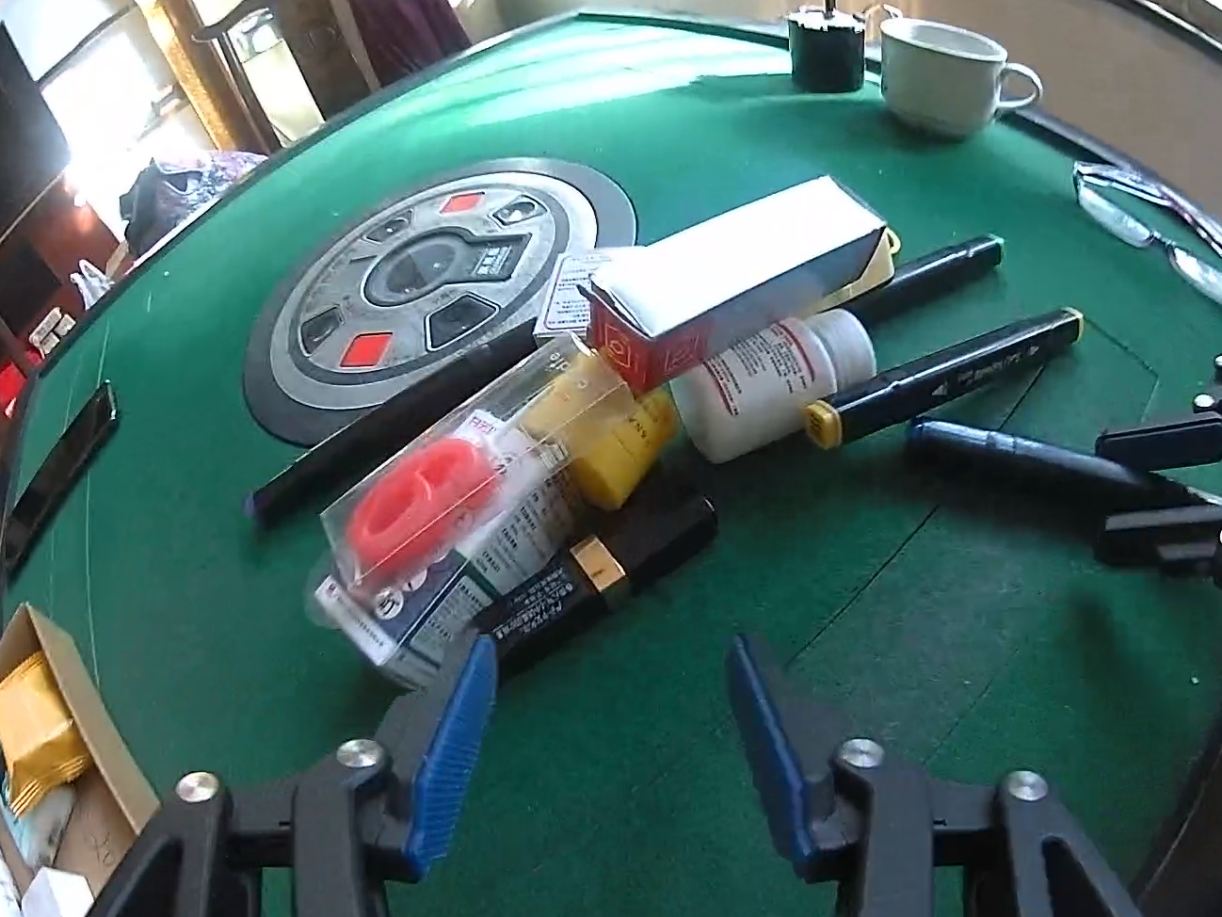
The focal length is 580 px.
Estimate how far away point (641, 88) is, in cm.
36.6
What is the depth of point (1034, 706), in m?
0.123
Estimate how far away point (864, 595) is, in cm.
15.2
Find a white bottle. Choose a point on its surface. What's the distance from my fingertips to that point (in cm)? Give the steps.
Where the fingertips would meet: at (611, 641), depth ≈ 13.1 cm
White bottle: at (745, 398), depth ≈ 15.7 cm
Ahead = object depth - fingertip depth = 15.7 - 13.1 = 2.6 cm
Right of the fingertips ≈ 3.7 cm
Down from the fingertips ≈ -6.0 cm
Straight-line distance = √(ahead² + right² + down²) = √(2.6² + 3.7² + (-6.0)²) = 7.5 cm
